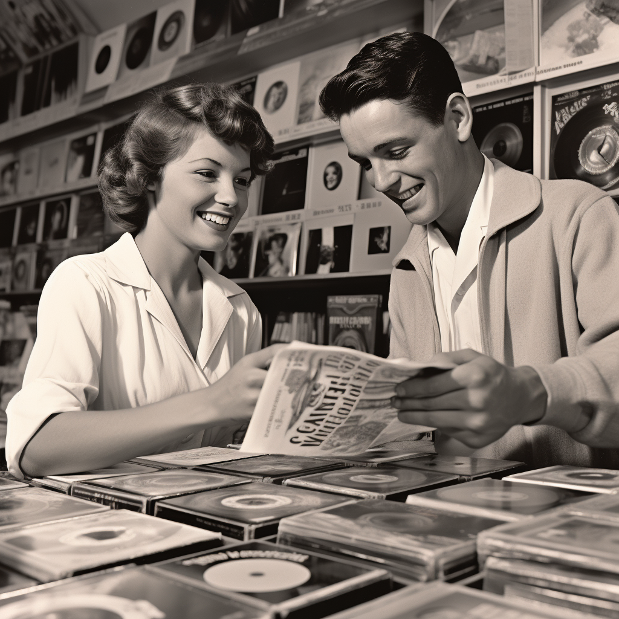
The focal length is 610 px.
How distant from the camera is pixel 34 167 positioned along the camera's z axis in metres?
3.78

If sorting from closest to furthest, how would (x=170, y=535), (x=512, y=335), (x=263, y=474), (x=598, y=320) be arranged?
(x=170, y=535), (x=263, y=474), (x=598, y=320), (x=512, y=335)

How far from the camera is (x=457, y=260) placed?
1435 mm

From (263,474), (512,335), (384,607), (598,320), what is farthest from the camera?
(512,335)

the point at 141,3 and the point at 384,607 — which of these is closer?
the point at 384,607

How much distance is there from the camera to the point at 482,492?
2.45 feet

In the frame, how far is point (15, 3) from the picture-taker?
3.88m

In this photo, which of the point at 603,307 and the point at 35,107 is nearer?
the point at 603,307

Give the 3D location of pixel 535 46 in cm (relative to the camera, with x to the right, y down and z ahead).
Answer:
(72, -83, 195)

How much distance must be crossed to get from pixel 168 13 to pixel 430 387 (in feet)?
9.67

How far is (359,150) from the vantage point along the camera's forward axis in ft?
4.61

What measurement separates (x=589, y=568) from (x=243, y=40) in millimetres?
2655

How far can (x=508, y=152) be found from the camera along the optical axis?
2070 mm

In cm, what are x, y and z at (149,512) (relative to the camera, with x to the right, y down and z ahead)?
(-19, 25, 74)

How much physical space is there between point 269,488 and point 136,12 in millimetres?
3458

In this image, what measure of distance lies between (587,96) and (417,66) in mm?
840

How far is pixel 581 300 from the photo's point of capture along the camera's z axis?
121 centimetres

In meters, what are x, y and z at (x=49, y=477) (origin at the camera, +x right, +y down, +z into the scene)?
(-0.40, 0.26, 0.96)

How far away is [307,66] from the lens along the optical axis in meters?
2.64

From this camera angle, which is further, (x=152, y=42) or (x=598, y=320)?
(x=152, y=42)

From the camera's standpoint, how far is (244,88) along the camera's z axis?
284 cm

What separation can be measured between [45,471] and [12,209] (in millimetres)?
3379

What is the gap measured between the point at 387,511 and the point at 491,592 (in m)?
0.17
